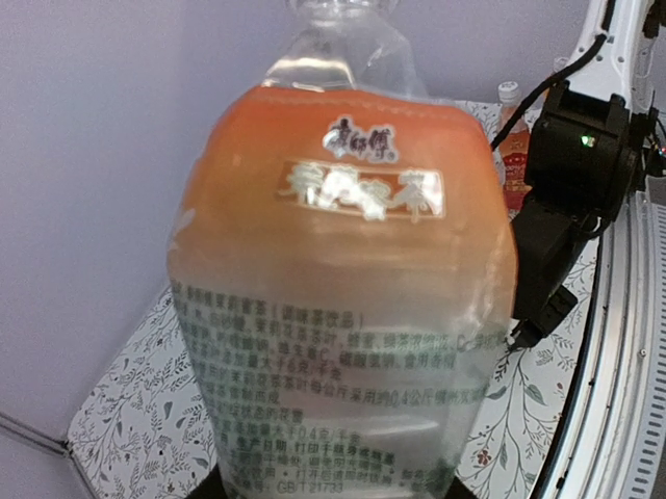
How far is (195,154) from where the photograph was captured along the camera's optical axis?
69.6 centimetres

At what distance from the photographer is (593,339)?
1.129 ft

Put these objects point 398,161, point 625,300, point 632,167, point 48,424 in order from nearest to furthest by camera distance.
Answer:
point 398,161, point 632,167, point 625,300, point 48,424

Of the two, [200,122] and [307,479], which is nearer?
[307,479]

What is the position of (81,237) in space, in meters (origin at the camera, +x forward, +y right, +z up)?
(0.532, -0.446, 0.013)

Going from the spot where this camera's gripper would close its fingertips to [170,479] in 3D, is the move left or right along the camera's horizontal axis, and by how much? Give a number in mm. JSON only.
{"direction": "left", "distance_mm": 232}

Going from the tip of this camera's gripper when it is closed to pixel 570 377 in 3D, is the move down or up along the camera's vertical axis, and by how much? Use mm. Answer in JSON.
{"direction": "down", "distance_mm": 104}

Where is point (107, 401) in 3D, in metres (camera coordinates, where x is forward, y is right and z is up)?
(0.531, -0.416, -0.294)

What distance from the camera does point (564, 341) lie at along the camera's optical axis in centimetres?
36.0

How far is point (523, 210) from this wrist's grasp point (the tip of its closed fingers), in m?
0.206

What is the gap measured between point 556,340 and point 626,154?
272 mm

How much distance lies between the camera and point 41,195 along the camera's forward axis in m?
0.455

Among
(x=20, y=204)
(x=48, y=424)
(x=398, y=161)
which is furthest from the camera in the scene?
(x=48, y=424)

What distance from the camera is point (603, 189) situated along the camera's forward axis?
0.194 metres

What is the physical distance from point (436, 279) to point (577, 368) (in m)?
0.424

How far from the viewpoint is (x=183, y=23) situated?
1.920 feet

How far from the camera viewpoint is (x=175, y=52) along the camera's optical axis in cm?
59.3

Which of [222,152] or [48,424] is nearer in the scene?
[222,152]

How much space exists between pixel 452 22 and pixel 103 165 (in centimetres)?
80.9

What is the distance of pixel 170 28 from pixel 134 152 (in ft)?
0.856

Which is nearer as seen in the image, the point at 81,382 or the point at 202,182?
the point at 202,182

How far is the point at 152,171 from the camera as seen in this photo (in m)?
0.623

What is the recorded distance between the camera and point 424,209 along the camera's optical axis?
1.97 inches

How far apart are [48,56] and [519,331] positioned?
30.48 inches

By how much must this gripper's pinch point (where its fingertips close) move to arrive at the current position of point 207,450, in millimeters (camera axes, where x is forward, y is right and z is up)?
(328, -172, -237)

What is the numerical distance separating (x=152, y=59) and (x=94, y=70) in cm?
12.1

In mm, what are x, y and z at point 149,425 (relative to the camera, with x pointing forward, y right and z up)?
(475, -293, -294)
